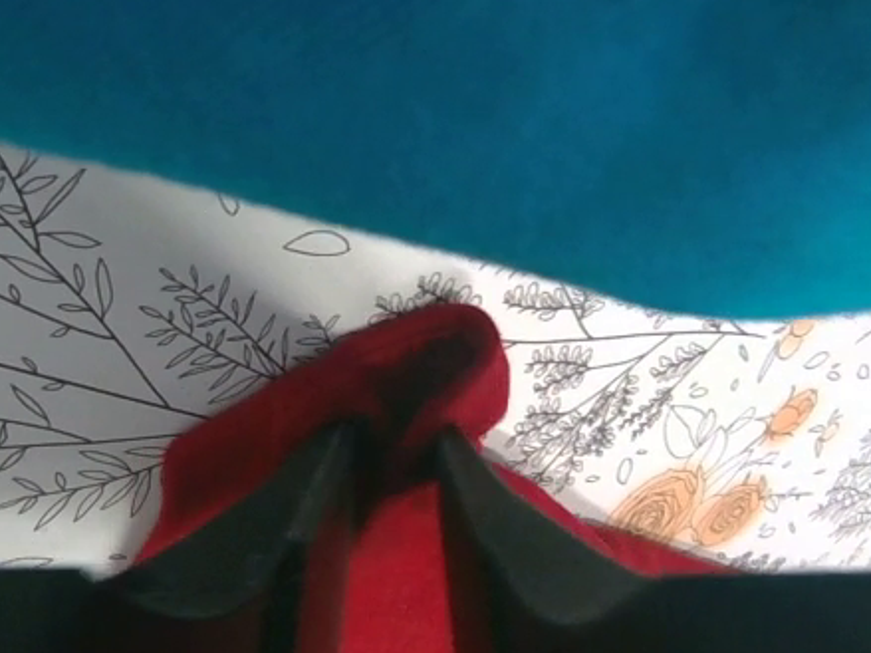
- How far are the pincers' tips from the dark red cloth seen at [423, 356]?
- Around 17 mm to the dark red cloth seen at [423, 356].
